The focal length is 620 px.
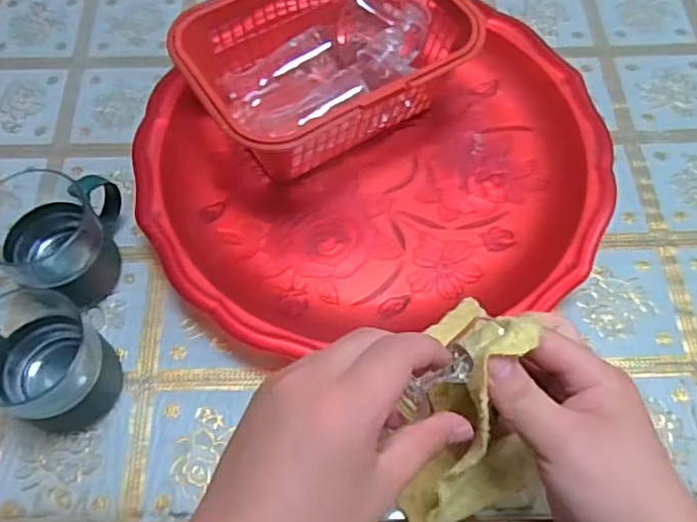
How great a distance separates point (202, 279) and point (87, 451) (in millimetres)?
136

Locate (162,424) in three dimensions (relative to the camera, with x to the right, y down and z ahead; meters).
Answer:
(-0.125, 0.110, 0.419)

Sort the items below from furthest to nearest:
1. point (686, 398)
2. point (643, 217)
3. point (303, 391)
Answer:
point (643, 217) > point (686, 398) > point (303, 391)

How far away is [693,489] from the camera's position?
1.335ft

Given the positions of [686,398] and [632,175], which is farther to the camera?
[632,175]

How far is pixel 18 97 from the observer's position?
55.0cm

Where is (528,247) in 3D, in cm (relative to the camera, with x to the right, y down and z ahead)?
(13.5, -1.0, 46.7)

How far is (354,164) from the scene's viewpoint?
0.51m

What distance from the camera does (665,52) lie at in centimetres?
58.5

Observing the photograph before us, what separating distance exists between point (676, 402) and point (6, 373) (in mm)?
445

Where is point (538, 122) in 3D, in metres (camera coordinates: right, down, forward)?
(0.158, -0.116, 0.516)

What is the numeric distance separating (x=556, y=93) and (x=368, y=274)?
222 mm

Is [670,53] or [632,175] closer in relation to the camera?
[632,175]

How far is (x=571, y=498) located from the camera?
275mm

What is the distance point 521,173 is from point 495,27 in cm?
13.9

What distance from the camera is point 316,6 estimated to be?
515 mm

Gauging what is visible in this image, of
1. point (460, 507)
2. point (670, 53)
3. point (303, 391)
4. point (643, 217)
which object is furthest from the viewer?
point (670, 53)

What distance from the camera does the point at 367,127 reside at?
494 mm

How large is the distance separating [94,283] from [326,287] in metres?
0.17

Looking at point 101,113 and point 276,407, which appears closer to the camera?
point 276,407

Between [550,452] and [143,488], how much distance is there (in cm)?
26.2

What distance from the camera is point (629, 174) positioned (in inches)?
20.26

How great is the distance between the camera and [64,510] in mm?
397
